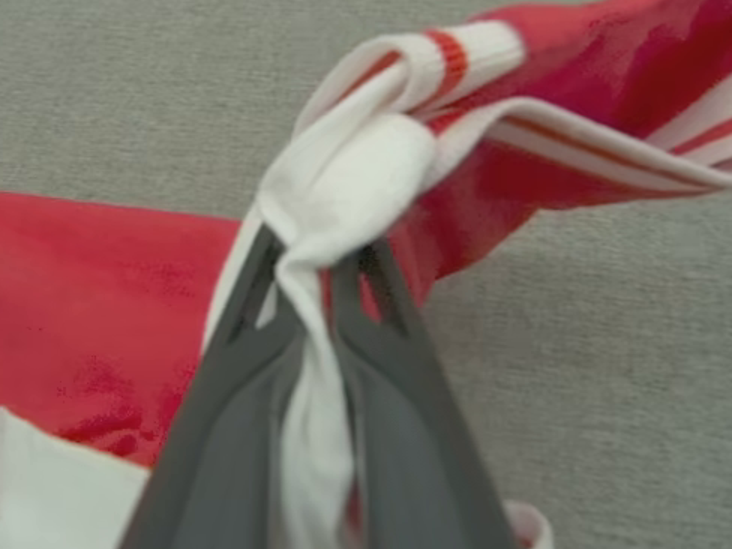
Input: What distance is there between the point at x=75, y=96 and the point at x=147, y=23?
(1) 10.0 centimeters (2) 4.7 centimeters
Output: (2) 4.7 centimeters
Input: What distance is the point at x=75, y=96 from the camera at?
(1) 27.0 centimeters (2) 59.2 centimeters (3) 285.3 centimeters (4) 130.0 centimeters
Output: (1) 27.0 centimeters
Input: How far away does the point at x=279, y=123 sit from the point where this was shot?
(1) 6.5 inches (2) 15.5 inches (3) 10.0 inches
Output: (3) 10.0 inches
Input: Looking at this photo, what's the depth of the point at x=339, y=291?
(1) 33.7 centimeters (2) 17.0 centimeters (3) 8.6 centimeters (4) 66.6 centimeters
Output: (3) 8.6 centimeters
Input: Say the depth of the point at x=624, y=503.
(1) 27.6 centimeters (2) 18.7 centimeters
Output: (2) 18.7 centimeters
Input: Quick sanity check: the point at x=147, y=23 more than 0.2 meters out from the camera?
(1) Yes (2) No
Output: (1) Yes
